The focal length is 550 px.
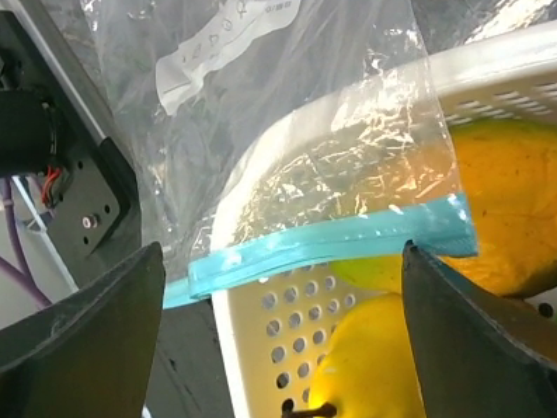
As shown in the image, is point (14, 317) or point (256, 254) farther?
point (14, 317)

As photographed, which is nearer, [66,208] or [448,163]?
[448,163]

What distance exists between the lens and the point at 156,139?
0.353 metres

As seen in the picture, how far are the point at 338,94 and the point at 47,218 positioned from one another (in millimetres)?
353

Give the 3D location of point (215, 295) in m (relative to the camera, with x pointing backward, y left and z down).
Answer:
(-0.220, 0.025, 0.034)

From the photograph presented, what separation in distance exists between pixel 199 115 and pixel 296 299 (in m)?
0.140

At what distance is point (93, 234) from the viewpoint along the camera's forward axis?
15.77 inches

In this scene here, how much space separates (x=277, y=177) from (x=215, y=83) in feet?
0.456

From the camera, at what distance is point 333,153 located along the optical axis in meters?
0.176

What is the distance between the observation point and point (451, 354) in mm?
105

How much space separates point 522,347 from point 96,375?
0.230ft

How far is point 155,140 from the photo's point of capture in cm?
35.5

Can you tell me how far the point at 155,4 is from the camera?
0.331 meters

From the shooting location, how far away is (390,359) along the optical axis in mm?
199

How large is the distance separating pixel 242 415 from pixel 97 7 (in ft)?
0.922

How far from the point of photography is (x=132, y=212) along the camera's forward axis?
1.251 ft

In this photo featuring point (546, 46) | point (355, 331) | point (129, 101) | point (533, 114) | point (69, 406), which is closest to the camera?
point (69, 406)

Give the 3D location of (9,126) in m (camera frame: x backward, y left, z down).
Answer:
(-0.365, 0.180, -0.055)

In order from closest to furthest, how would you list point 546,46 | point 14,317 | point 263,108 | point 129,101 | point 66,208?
point 546,46
point 263,108
point 129,101
point 66,208
point 14,317

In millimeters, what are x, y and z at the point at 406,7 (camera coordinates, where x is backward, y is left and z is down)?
(-237, -57, -89)

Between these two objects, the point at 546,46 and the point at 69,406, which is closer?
the point at 69,406

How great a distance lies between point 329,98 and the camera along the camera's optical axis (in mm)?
172

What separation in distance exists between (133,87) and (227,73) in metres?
0.083
